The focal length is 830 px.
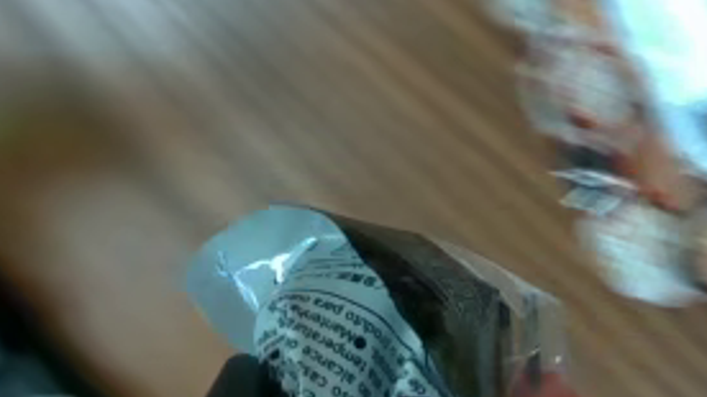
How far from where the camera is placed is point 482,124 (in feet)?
0.767

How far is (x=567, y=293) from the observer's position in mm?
239

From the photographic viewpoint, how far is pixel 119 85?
0.949 ft

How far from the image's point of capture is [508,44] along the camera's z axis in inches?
8.79

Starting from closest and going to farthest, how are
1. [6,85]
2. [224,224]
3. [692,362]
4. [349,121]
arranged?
[692,362], [349,121], [224,224], [6,85]

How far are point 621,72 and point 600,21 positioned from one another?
1.2 cm

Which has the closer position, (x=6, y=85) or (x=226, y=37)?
(x=226, y=37)

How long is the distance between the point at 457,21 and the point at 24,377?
21.8 centimetres

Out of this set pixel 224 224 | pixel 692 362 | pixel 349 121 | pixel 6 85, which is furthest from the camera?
pixel 6 85

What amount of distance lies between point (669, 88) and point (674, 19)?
0.015 m

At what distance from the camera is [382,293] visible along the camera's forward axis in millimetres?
88

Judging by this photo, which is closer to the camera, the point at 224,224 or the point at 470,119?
the point at 470,119

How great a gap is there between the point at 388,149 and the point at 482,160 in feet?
0.096

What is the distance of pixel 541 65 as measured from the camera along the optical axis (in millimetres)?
205

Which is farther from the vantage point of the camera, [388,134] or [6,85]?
[6,85]

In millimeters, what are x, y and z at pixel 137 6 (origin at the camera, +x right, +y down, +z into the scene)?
(-73, -65, 275)

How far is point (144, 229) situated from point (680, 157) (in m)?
0.190

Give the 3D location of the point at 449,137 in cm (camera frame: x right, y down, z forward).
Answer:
(2.8, -1.8, 24.0)

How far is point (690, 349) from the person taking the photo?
0.228m

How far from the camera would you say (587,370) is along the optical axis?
9.58 inches

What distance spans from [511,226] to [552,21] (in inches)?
2.74

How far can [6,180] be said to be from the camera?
33.0 cm

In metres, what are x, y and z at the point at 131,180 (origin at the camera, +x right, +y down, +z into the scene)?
(-0.080, -0.007, 0.299)
